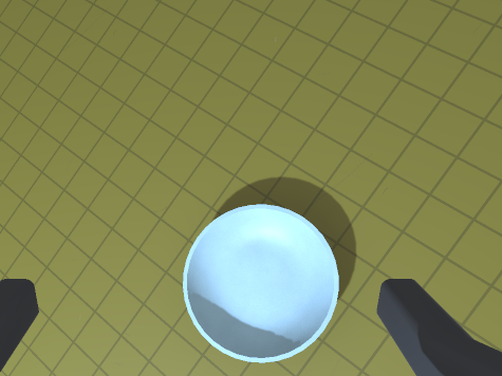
The bowl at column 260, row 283 — depth?
approximately 12.5 inches
whats the distance gripper tips -> the point at column 319, row 142
approximately 9.3 inches
By how much should the gripper move forward to bring its tips level with the point at column 398, row 355?
approximately 5.1 inches
L/R offset to the bowl from the tips?
right by 1.5 inches
How far must the arm move sideways so the gripper is aligned with the point at column 398, row 355?
right by 4.9 inches
